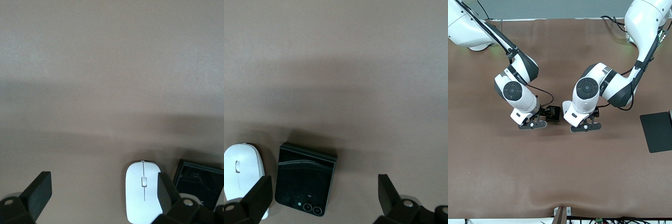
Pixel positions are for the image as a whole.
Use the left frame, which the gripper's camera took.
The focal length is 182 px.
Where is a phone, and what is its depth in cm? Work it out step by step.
Position in the image: (199, 182)
Opposite edges: (175, 172), (220, 191)
Size in the image = √((220 - 175)² + (191 - 172)²) = 49 px
True size ≈ 7.2 cm
Distance = focal length · true size / size in the image = 182 · 7.2 / 49 = 26.7 cm
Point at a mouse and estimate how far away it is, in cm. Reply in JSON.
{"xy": [142, 191], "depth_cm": 27.1}
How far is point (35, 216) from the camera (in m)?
0.125
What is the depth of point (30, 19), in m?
0.256
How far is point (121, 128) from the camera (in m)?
0.279
